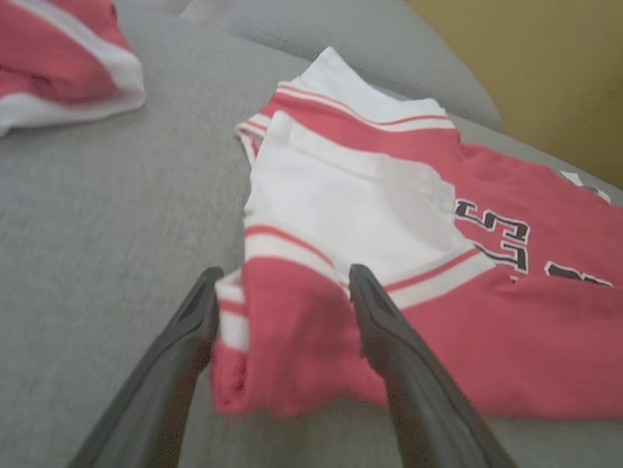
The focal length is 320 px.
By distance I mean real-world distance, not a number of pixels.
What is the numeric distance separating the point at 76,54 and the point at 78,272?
0.107 meters

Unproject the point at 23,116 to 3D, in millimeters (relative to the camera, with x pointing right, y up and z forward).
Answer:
(-134, 55, 135)

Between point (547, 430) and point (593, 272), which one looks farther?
point (593, 272)

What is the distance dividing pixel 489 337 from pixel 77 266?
18.7cm

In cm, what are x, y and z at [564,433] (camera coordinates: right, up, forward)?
(12.6, -9.9, 15.7)

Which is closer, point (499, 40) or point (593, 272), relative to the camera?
point (593, 272)

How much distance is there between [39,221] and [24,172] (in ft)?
0.099

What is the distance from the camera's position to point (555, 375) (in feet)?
0.526

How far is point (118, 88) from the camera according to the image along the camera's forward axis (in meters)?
0.165

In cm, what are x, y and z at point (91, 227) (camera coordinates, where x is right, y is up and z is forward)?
(-9.3, 0.3, 12.7)

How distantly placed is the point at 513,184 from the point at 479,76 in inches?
26.35

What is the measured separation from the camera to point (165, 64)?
0.227 m

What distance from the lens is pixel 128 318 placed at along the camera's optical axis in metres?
0.112

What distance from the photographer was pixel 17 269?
107mm

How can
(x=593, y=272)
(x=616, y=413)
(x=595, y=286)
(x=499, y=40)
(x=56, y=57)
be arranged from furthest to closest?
1. (x=499, y=40)
2. (x=593, y=272)
3. (x=595, y=286)
4. (x=616, y=413)
5. (x=56, y=57)

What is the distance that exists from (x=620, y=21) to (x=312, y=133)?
0.662m

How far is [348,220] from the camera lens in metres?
0.176

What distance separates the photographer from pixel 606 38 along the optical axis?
550mm

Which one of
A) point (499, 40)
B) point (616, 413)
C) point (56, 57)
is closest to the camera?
point (56, 57)

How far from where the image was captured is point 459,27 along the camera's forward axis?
942mm

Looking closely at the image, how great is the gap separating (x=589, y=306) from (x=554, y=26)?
708mm

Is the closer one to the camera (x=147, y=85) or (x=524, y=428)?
(x=524, y=428)

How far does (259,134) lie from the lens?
7.72 inches
